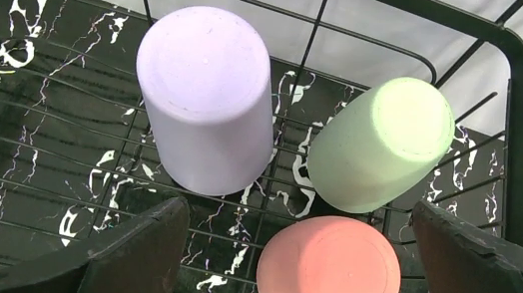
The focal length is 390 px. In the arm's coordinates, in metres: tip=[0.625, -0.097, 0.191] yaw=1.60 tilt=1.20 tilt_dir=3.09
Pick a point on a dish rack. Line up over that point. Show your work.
Dish rack: pixel (512, 223)
Spot straight below the gripper: (271, 242)
Gap right in the image: about 0.111 m
Gap up in the image: about 0.003 m
Image right, in the arm's axes = (cos(yaw), sin(yaw)) = (cos(1.60), sin(1.60)) = (-0.029, 1.000)
Image up, in the arm's axes = (-sin(yaw), cos(yaw)) = (-1.000, -0.029)
Move = gap right * image right + gap up * image up = 0.111 * (-0.029, 1.000) + 0.003 * (-1.000, -0.029) = (-0.006, 0.111) m
Target = tip + move = (0.625, -0.097) + (-0.006, 0.111) = (0.619, 0.014) m
Length of the move = sqrt((-0.006)^2 + 0.111^2) = 0.111 m
Already lined up (within 0.02 m)? 0.111 >= 0.02, so no
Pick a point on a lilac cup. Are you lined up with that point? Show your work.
Lilac cup: pixel (202, 58)
Spot straight below the gripper: (271, 242)
Gap right in the image: about -0.044 m
Gap up in the image: about 0.072 m
Image right, in the arm's axes = (cos(yaw), sin(yaw)) = (cos(1.60), sin(1.60)) = (-0.029, 1.000)
Image up, in the arm's axes = (-sin(yaw), cos(yaw)) = (-1.000, -0.029)
Move = gap right * image right + gap up * image up = -0.044 * (-0.029, 1.000) + 0.072 * (-1.000, -0.029) = (-0.071, -0.046) m
Target = tip + move = (0.625, -0.097) + (-0.071, -0.046) = (0.554, -0.143) m
Length of the move = sqrt((-0.071)^2 + (-0.046)^2) = 0.085 m
Lined up (within 0.02 m)? 0.085 >= 0.02, so no
